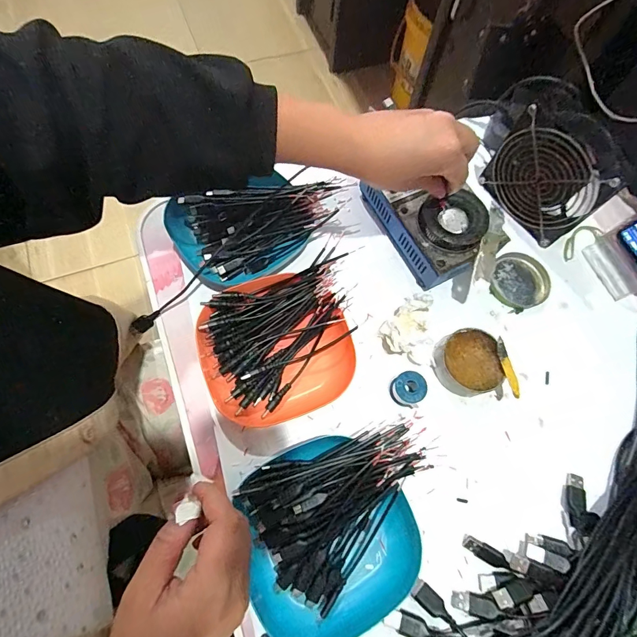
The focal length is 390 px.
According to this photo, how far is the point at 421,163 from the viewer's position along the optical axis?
1.045ft

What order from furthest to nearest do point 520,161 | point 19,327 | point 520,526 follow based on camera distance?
point 520,161, point 520,526, point 19,327

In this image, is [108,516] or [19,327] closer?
[19,327]

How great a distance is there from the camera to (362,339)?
405 mm

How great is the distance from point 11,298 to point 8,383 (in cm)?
7.1

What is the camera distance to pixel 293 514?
12.83 inches

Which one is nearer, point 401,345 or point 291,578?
point 291,578

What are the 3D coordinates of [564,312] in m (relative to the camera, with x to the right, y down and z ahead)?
(0.270, -0.007, 0.434)

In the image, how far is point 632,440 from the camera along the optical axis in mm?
388

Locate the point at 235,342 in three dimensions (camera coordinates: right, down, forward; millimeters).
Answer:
(-79, 22, 372)

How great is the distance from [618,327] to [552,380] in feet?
0.351

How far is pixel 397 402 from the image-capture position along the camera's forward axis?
1.279 ft

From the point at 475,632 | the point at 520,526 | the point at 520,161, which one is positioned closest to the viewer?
the point at 475,632

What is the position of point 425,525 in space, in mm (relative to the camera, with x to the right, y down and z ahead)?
(96, 184, 355)

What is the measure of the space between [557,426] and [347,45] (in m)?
1.238

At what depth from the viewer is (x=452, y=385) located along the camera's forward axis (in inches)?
15.55

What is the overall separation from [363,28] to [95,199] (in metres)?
1.160

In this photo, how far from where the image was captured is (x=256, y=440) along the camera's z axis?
1.198 ft

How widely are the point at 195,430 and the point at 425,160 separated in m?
0.309

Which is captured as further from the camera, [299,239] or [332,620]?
[299,239]

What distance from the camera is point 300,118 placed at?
293 millimetres

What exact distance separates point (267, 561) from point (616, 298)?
455 mm

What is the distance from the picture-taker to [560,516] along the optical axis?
0.364m
